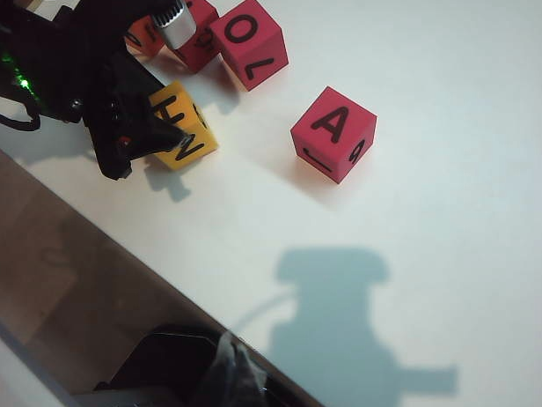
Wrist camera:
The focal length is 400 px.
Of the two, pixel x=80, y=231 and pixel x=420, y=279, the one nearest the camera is pixel x=420, y=279.
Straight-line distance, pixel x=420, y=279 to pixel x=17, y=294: 130.1 cm.
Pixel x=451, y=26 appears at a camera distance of 38.8 cm.
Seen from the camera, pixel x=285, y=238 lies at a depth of 35.6 cm.
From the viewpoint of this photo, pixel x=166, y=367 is 98.3 cm away.
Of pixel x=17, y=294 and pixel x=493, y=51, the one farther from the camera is pixel x=17, y=294.
